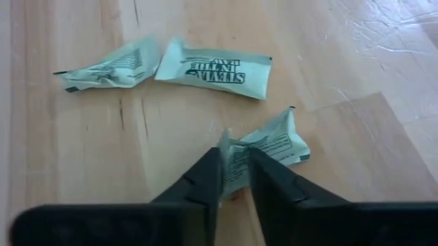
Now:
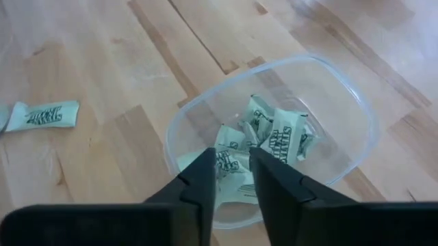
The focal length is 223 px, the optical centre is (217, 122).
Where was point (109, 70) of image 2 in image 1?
[319, 22]
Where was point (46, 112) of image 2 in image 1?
[218, 64]
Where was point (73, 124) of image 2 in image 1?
[263, 95]
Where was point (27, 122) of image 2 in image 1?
[186, 73]
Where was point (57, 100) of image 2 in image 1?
[231, 47]
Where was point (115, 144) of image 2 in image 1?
[338, 153]
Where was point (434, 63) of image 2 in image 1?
out of view
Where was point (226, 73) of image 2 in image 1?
out of view
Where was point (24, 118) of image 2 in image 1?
[180, 65]
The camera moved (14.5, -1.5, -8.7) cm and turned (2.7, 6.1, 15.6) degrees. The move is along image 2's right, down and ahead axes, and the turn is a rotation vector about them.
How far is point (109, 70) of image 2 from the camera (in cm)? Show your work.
Same point in image 1: (319, 22)
Lens distortion: small
Without the rotation = (319, 22) rotated by (-2.7, -6.1, -15.6) degrees = (263, 18)
Parallax in x = 263 - 109 = 154 px
Pixels from centre = 263 - 217 = 46 px
Depth = (focal length × move right - pixels from centre × move ahead) / parallax = (223 × 14.5 - 46 × (-8.7)) / 154 = (3233.5 - (-400.2)) / 154 = 3633.7 / 154 = 23.6 cm
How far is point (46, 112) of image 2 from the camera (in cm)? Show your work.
Same point in image 1: (218, 64)
Lens distortion: small
Without the rotation = (218, 64) rotated by (-2.7, -6.1, -15.6) degrees = (180, 80)
Parallax in x = 180 - 46 = 134 px
Pixels from centre = 180 - 217 = -37 px
Depth = (focal length × move right - pixels from centre × move ahead) / parallax = (223 × 14.5 - (-37) × (-8.7)) / 134 = (3233.5 - 321.9) / 134 = 2911.6 / 134 = 21.7 cm
